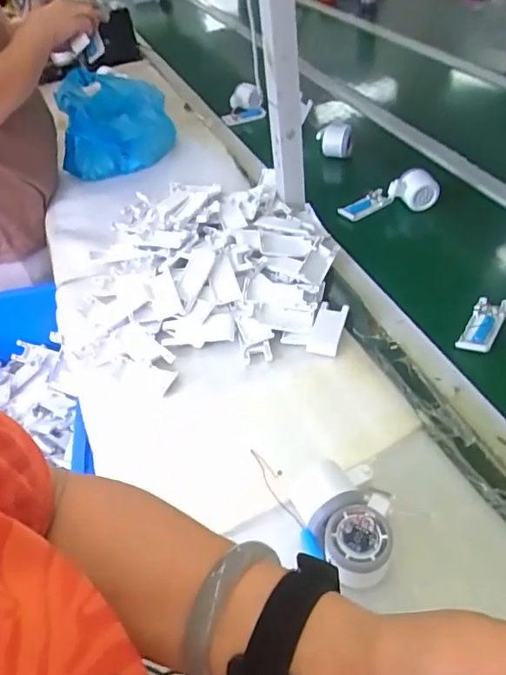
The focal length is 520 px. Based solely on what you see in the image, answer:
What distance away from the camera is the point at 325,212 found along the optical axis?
939mm

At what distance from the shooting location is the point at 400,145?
42.75 inches

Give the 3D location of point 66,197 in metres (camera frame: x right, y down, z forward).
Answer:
(-0.376, -0.281, 1.041)

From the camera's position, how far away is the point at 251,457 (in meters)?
0.574

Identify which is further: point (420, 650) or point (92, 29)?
point (92, 29)

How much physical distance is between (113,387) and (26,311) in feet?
1.329

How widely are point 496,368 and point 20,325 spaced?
841mm

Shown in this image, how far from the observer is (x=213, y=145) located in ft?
3.688

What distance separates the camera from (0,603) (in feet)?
0.551

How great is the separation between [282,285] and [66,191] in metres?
0.574

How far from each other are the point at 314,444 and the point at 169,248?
41.4 cm

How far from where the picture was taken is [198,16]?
2181 millimetres

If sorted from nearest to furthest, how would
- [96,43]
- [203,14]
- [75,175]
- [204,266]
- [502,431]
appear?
[502,431] < [204,266] < [96,43] < [75,175] < [203,14]

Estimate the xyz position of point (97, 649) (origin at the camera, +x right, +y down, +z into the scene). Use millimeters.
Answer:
(-58, 116, 192)

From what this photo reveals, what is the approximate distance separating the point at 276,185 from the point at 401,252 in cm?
29.2

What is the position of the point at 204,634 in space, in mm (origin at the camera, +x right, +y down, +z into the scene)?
(-23, 142, 247)

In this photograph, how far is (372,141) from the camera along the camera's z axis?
1095mm

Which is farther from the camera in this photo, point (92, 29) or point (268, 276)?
point (92, 29)

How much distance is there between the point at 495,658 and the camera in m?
0.181

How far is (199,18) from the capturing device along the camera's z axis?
219.8 cm

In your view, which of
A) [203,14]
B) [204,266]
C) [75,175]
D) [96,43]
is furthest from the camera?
[203,14]

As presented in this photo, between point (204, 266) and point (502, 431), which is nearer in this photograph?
point (502, 431)

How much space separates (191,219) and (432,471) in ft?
1.800
